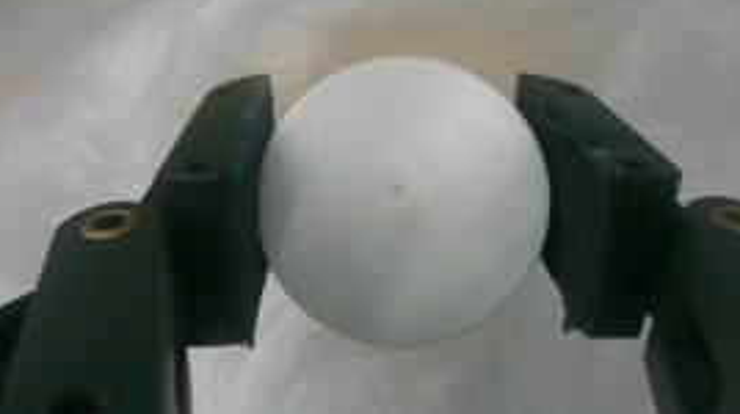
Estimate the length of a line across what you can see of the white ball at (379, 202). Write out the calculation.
Actual size ~ 4.5 cm
Opposite edges: (260, 202), (548, 202)
Size in the image = 548 - 260 = 288 px
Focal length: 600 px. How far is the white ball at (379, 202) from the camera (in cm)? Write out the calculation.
Depth = focal length * actual size / size in the image = 600 * 4.5 / 288 = 9.4 cm
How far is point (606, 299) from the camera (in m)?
0.084
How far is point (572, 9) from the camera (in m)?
0.213
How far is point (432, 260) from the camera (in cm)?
9.1
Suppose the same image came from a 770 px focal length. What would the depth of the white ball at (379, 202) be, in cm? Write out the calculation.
Depth = focal length * actual size / size in the image = 770 * 4.5 / 288 = 12.0 cm
